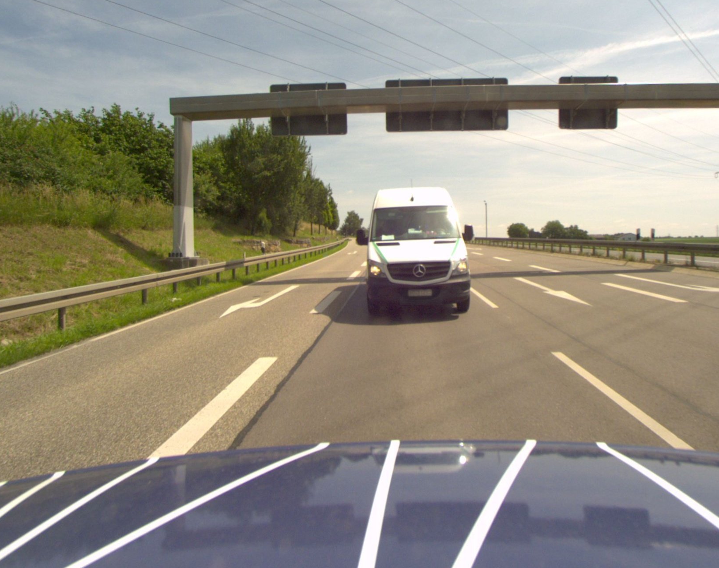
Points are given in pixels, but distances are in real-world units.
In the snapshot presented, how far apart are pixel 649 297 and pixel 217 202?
2276 cm

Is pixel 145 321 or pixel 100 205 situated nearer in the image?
pixel 145 321

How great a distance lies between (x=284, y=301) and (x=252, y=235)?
18.9 meters

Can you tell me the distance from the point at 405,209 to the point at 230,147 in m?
20.9

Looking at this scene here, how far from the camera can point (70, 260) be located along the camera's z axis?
11.8m

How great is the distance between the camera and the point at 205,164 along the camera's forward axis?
2547 centimetres

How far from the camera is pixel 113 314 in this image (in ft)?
34.3

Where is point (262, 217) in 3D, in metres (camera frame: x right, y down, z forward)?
(-7.03, -5.09, 30.52)

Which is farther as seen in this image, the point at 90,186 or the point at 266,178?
the point at 266,178

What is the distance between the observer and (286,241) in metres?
34.6

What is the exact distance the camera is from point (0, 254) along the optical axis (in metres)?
10.5

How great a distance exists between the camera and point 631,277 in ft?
39.5

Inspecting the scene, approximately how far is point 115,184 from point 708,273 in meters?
21.9

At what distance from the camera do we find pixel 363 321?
25.7 ft

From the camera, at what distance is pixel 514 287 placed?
1121 cm

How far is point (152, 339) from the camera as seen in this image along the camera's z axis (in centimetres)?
744

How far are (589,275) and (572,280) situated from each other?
5.40ft

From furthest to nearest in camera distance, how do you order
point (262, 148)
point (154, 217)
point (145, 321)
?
1. point (262, 148)
2. point (154, 217)
3. point (145, 321)

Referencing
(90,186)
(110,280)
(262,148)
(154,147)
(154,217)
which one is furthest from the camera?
(262,148)

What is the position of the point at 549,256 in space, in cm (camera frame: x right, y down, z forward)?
(1096, -156, 2196)

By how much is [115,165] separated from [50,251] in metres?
7.57

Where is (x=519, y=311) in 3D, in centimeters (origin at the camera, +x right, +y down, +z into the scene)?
(332, 55, 805)
